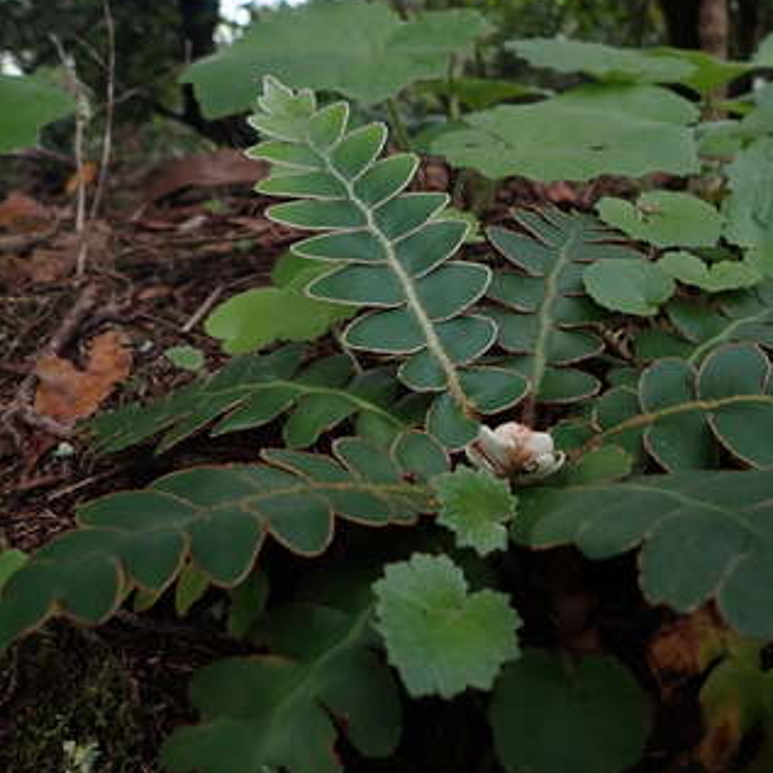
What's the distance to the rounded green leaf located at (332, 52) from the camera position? 497 mm from the camera.
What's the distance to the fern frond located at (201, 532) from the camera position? 282 mm from the camera.
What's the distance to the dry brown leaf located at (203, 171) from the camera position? 573 mm from the camera.
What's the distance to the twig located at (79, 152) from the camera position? 508 mm from the camera.
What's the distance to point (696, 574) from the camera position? 266 mm from the camera.
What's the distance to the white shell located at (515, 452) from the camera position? 313 mm from the camera.
